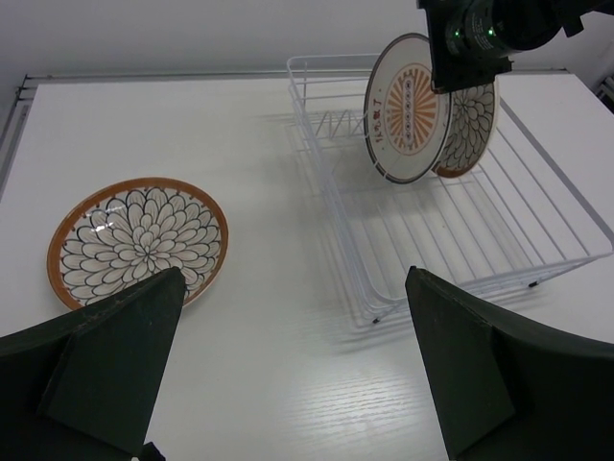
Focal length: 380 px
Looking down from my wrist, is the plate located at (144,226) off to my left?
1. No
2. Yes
2.
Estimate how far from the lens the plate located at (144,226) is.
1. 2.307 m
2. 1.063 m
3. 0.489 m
3.
